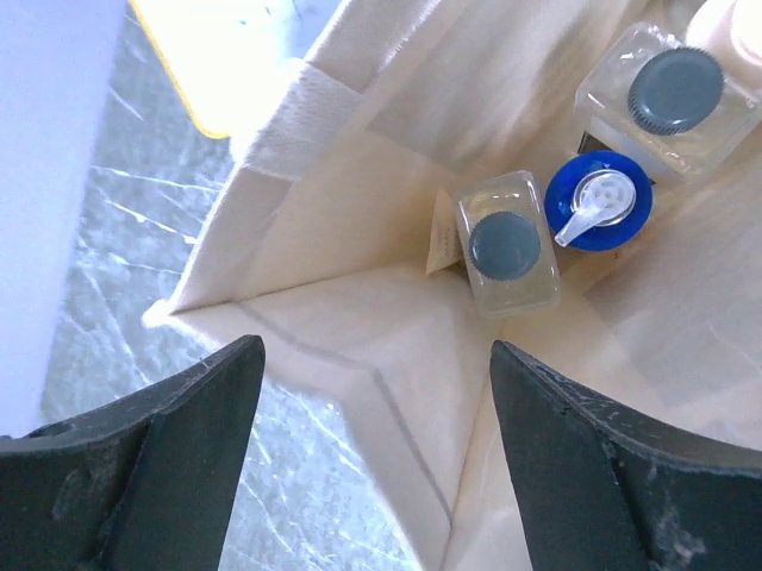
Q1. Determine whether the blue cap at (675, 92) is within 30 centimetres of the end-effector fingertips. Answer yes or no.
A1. Yes

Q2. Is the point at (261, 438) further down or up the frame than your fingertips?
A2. Down

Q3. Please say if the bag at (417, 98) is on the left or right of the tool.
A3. Right

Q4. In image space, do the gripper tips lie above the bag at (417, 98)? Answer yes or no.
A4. No

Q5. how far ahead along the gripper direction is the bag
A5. 9.9 centimetres

